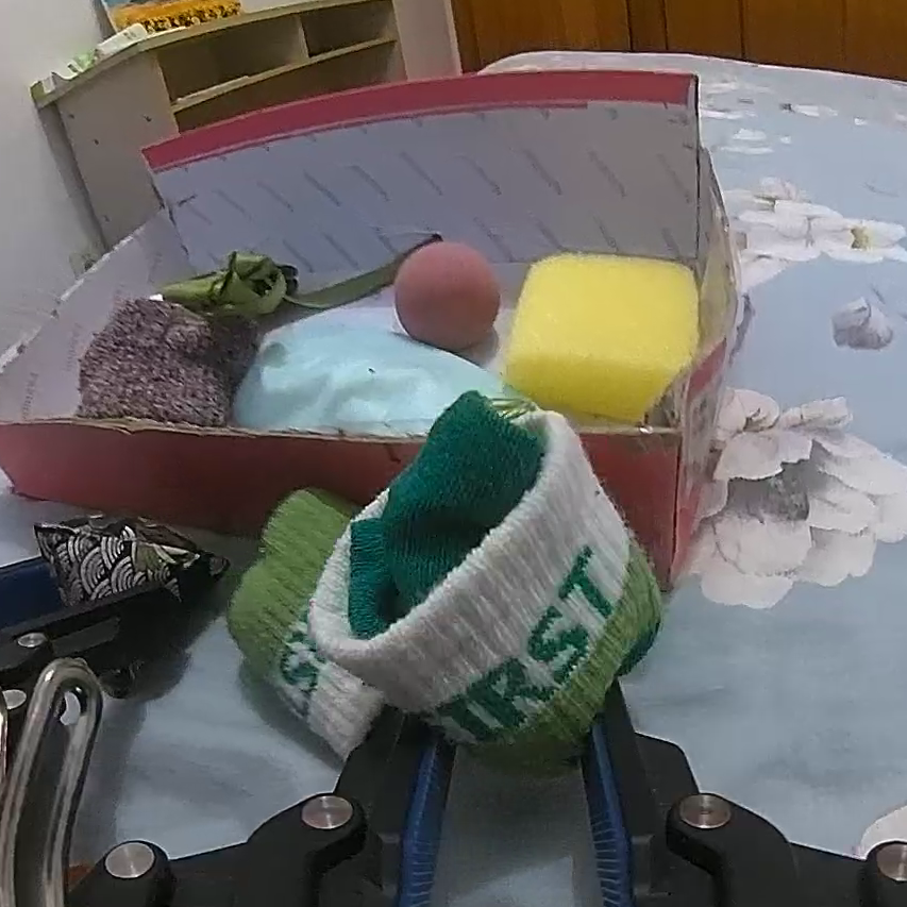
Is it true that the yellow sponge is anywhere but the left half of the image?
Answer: yes
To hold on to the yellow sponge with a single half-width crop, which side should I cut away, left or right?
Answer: left
